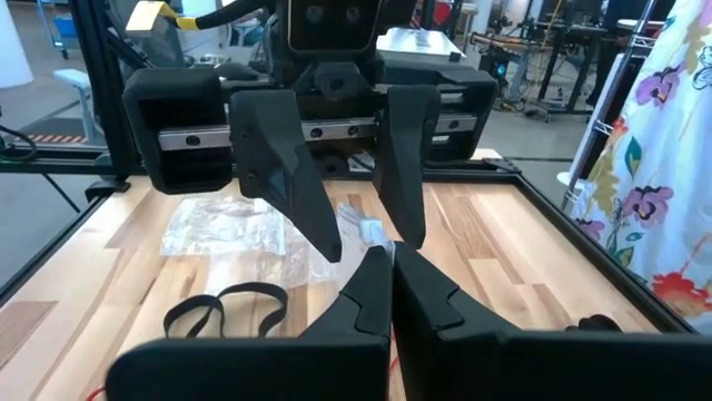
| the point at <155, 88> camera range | 6.0 inches |
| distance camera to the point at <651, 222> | 49.1 inches |
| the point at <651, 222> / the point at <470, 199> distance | 40.2 inches |
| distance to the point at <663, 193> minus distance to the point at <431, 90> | 40.4 inches |
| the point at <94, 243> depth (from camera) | 18.7 inches |
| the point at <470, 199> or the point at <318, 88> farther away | the point at <470, 199> |
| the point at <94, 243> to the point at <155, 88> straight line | 16.8 inches |
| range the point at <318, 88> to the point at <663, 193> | 58.1 inches |
